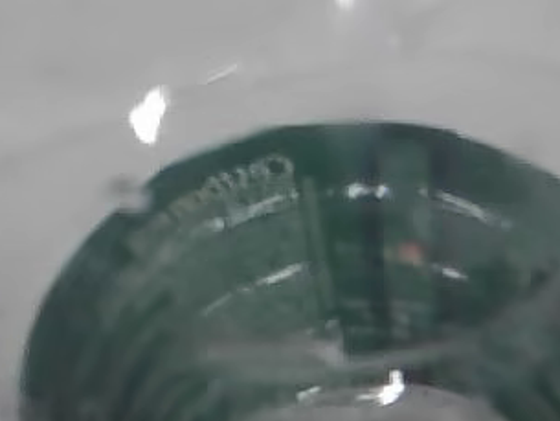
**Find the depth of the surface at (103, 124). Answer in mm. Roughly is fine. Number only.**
285

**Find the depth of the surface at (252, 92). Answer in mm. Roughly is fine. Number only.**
291

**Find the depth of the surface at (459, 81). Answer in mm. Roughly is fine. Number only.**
277

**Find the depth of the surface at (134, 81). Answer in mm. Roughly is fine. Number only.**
304

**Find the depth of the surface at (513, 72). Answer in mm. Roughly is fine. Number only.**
275

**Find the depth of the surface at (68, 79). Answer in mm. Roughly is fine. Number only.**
310

